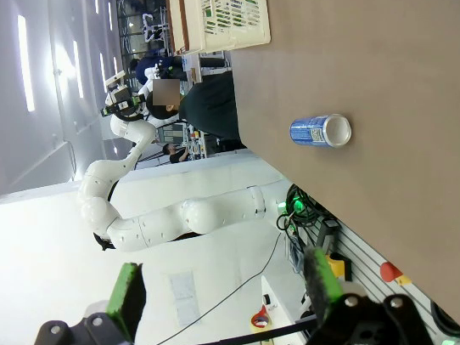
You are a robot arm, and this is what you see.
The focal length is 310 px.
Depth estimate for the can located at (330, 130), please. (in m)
0.463 m

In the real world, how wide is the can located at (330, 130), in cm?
4.6 cm

